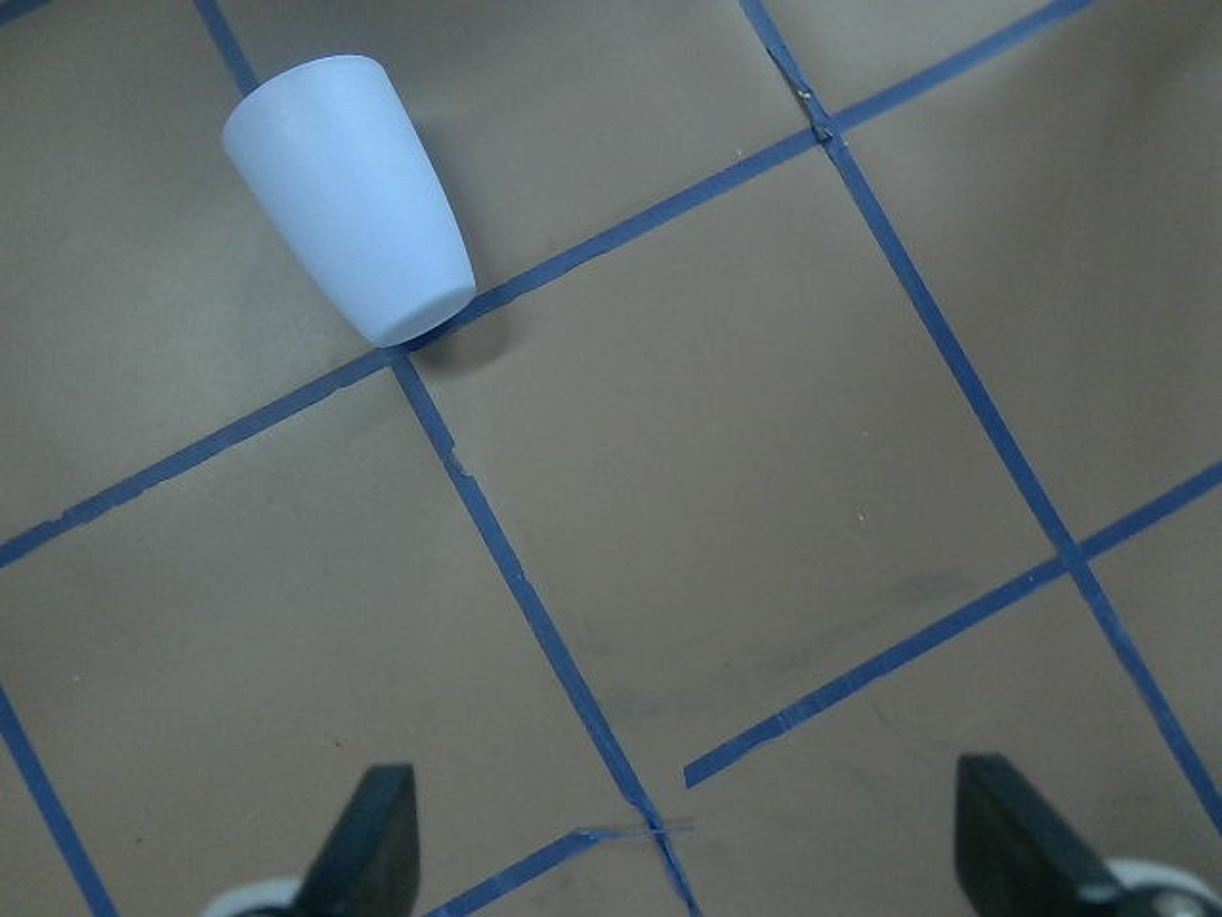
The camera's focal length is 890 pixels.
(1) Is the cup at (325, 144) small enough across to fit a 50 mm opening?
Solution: No
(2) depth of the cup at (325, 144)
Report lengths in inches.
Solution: Approximately 14.2 in
